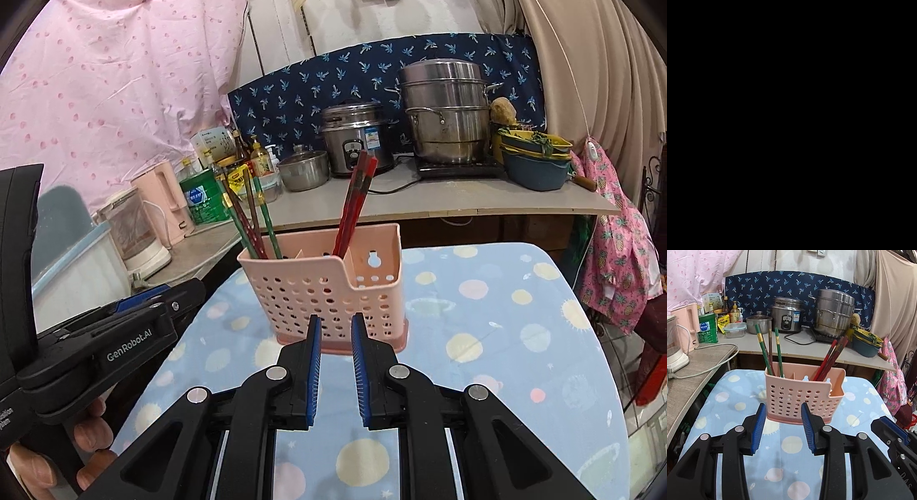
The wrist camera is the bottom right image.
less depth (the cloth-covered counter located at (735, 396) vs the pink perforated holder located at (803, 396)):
The pink perforated holder
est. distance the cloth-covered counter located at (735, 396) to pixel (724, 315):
71.1 cm
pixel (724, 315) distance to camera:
72.3 cm
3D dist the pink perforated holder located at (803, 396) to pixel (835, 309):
63.9 cm
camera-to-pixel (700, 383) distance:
29.5 cm
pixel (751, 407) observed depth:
33.4 cm
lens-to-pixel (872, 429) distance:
11.7 cm
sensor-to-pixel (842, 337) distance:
24.1 cm
